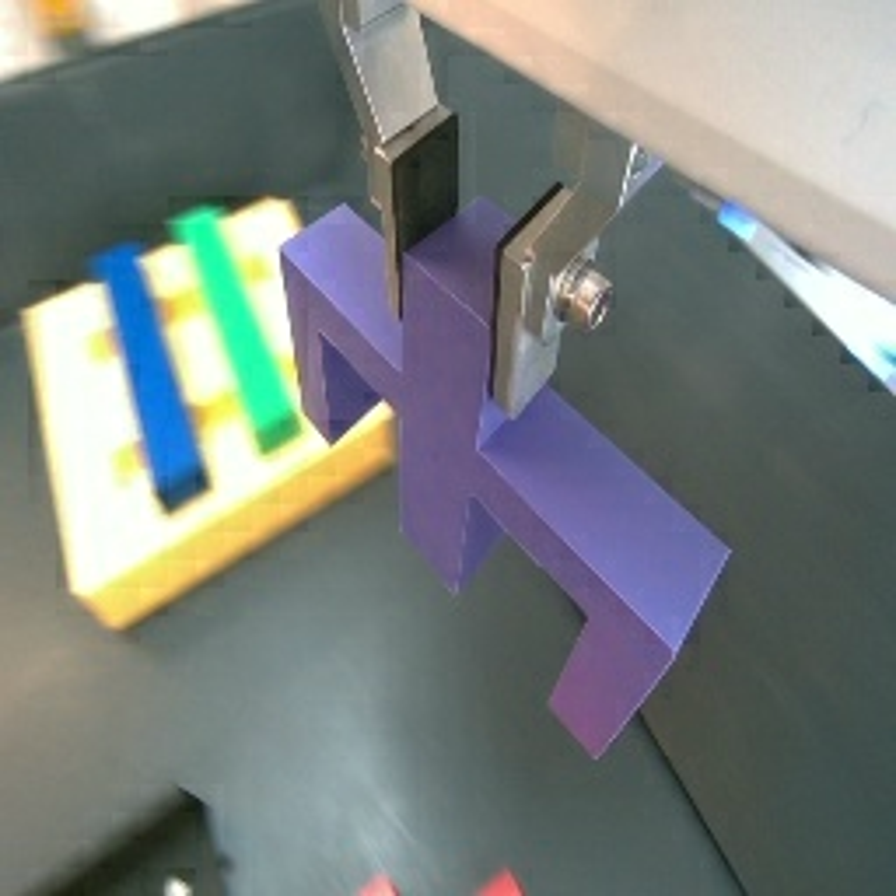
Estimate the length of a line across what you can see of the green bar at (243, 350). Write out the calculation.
Actual span ≈ 19.9 cm
Endpoints: (194, 212), (279, 449)
Apparent span = √((279 - 194)² + (449 - 212)²) = 252 px
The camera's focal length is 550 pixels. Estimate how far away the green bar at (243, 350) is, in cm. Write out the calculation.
Distance from the camera = focal length · actual span / apparent span = 550 · 19.9 / 252 = 43.4 cm
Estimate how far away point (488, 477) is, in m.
0.157
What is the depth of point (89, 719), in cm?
37.3
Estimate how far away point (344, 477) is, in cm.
44.2
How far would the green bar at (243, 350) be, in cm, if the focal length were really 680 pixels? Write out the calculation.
Distance from the camera = focal length · actual span / apparent span = 680 · 19.9 / 252 = 53.7 cm
